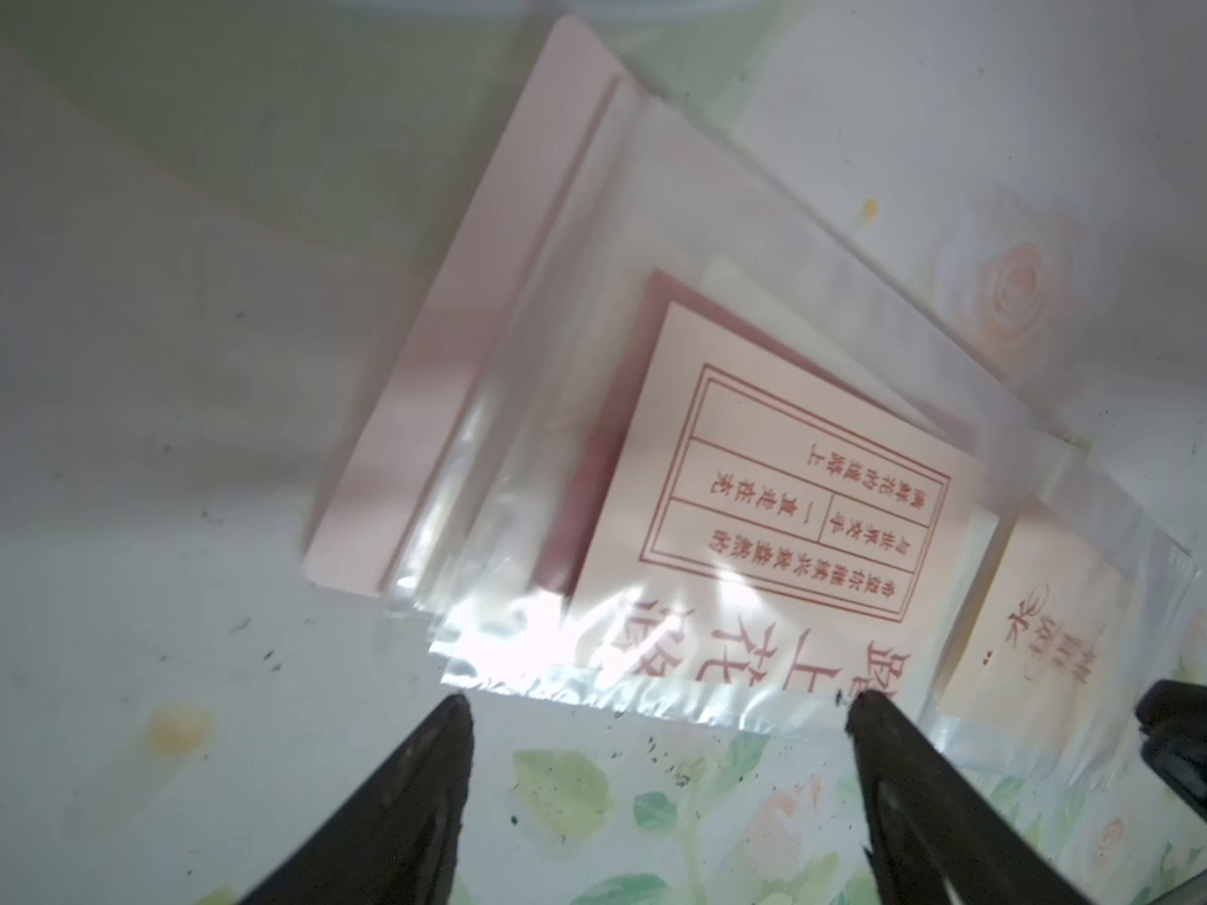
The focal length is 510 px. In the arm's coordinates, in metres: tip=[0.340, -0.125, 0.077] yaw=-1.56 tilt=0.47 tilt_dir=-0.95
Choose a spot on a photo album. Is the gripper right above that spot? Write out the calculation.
Photo album: at (448, 352)
Spot straight below the gripper: (597, 589)
Gap right in the image ≈ -0.033 m
Gap up in the image ≈ 0.063 m
Image right, in the arm's axes = (cos(yaw), sin(yaw)) = (cos(-1.56), sin(-1.56)) = (0.011, -1.000)
Image up, in the arm's axes = (-sin(yaw), cos(yaw)) = (1.000, 0.011)
Move = gap right · image right + gap up · image up = -0.033 · (0.011, -1.000) + 0.063 · (1.000, 0.011) = (0.063, 0.034) m
Goal = tip + move = (0.340, -0.125) + (0.063, 0.034) = (0.403, -0.091) m
Distance to move = √(0.063² + 0.034²) = 0.072 m
Lined up (within 0.02 m)? 0.072 ≥ 0.02, so no
